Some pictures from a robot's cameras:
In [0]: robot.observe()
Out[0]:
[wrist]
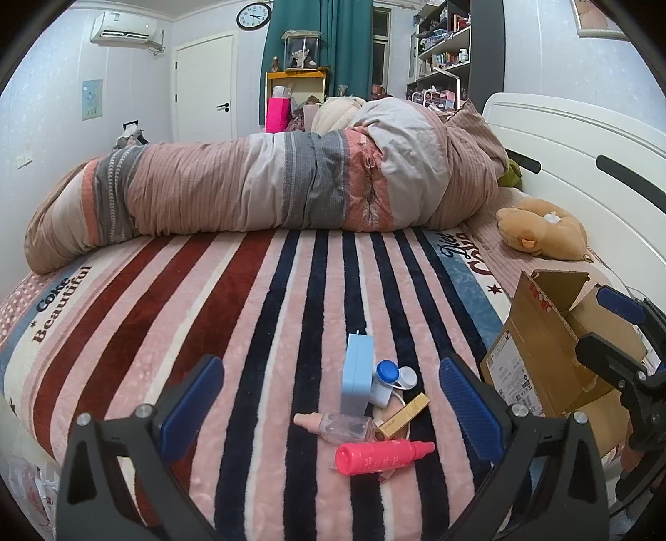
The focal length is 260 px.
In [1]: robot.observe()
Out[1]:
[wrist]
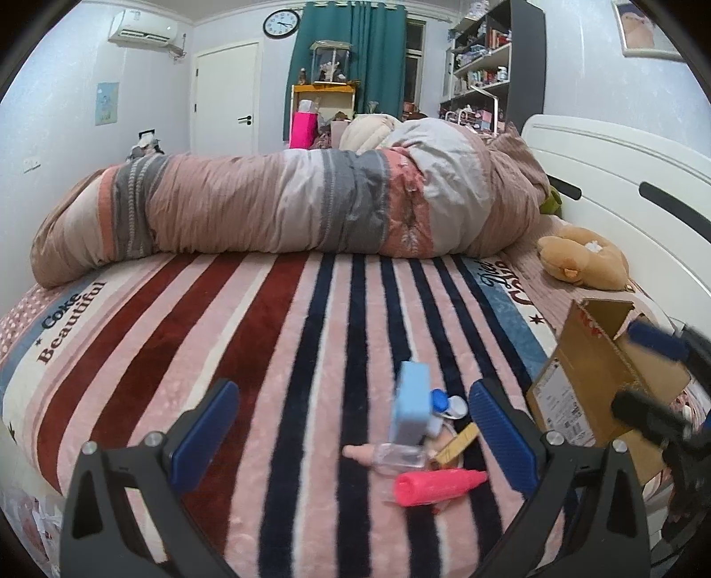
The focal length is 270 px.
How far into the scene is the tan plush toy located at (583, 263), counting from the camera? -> About 17.4 inches.
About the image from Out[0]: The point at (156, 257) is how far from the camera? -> Approximately 19.8 inches.
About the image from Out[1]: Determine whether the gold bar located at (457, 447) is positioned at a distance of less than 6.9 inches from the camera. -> No.
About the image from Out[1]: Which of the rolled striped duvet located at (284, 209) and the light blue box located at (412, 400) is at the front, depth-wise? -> The light blue box, by the look of it.
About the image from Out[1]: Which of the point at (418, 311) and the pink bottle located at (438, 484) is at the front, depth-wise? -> Looks like the pink bottle located at (438, 484).
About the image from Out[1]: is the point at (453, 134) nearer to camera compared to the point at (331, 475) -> No.
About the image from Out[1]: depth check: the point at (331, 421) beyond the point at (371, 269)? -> No.
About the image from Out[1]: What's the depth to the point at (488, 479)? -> The point at (488, 479) sits about 9.1 inches away.
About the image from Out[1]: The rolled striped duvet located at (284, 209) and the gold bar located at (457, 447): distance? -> Close to 20.8 inches.
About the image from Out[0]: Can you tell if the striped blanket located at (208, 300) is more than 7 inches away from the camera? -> Yes.
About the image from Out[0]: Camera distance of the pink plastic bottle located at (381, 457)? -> About 7.4 inches from the camera.
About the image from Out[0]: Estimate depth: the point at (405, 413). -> 9.8 inches or so.
